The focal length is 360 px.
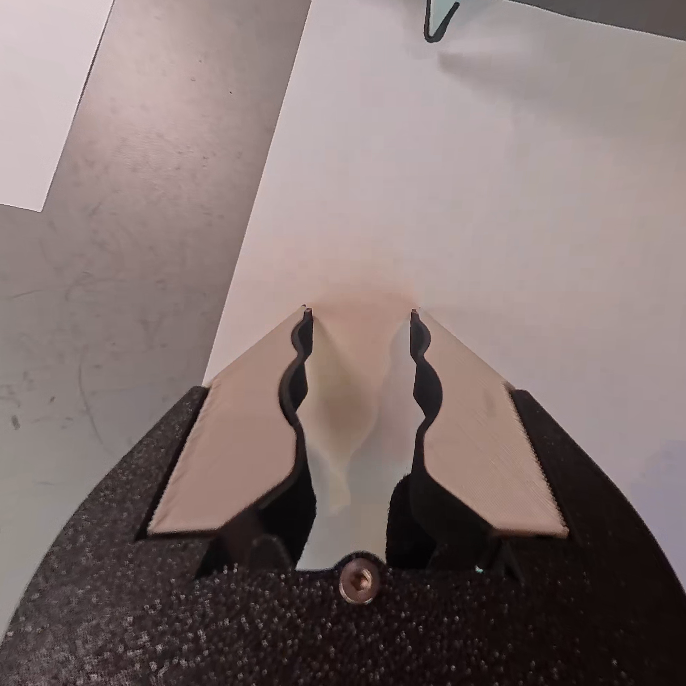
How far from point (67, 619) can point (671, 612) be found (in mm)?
87

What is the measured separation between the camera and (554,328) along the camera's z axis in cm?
15.0

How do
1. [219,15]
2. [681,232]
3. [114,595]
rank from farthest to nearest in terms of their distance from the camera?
[219,15] → [681,232] → [114,595]

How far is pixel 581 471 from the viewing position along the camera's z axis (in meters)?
0.069

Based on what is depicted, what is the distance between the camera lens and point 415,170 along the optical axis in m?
0.164

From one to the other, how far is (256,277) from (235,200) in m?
0.037

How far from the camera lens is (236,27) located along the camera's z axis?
0.179 meters

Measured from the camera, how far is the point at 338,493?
145mm

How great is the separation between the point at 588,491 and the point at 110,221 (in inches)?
7.78

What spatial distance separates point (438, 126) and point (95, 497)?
0.604ft

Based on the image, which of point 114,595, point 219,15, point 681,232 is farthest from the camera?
point 219,15

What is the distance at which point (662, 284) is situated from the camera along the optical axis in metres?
0.150

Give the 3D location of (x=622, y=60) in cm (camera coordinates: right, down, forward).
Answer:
(13.3, -13.4, 16.6)

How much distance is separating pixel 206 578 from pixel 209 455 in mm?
28

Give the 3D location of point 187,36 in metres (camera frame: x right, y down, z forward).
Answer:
(-0.072, -0.144, 0.180)

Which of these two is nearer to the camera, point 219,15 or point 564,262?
point 564,262

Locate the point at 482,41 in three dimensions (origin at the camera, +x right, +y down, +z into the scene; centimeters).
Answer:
(6.7, -14.3, 17.2)

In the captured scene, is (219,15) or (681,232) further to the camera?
(219,15)

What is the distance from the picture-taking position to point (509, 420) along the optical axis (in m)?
0.082

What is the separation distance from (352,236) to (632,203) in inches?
5.01

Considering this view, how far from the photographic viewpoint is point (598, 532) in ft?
0.193

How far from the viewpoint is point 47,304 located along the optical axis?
163mm

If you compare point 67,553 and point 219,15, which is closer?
point 67,553
